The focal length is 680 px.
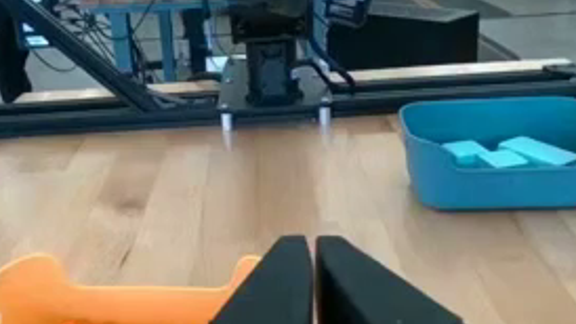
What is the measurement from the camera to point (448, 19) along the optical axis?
8.246ft

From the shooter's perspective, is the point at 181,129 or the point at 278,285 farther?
the point at 181,129

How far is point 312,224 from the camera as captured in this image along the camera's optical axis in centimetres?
51.8

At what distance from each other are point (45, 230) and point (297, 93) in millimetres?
329

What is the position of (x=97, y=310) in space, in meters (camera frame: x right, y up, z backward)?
(-0.111, -0.086, -0.390)

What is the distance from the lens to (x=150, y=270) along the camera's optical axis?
46.4 centimetres

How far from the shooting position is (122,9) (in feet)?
6.29

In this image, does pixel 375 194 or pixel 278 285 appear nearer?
pixel 278 285

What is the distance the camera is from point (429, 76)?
0.82 metres

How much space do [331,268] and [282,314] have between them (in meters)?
0.02

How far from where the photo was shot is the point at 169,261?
472mm

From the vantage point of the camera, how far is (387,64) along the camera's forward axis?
2.66 metres

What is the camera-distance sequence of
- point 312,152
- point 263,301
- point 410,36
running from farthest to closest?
point 410,36 > point 312,152 > point 263,301

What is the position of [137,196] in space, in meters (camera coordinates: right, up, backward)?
(-0.130, -0.030, -0.577)

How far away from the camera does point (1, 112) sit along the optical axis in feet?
2.52

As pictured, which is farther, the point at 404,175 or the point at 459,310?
the point at 404,175

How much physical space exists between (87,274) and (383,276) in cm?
40.5

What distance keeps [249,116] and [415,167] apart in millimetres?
255

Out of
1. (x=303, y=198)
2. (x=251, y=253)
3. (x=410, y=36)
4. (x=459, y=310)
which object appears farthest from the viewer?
(x=410, y=36)

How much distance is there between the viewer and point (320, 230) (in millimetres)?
507

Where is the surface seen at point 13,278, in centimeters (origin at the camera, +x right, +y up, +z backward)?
(-15.5, -6.5, -37.2)

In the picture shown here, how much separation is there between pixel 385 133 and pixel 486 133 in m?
0.13

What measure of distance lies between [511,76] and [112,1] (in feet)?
4.55
